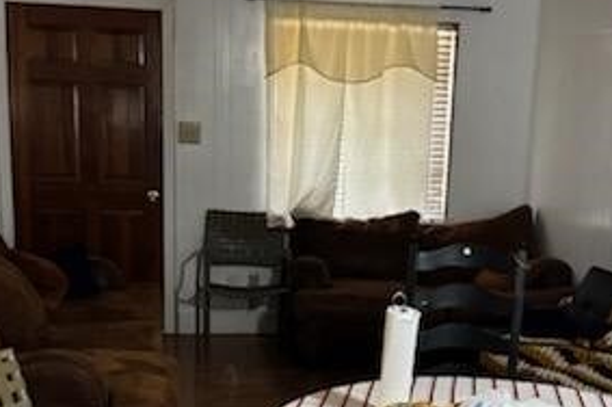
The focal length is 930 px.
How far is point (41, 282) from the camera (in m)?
4.55
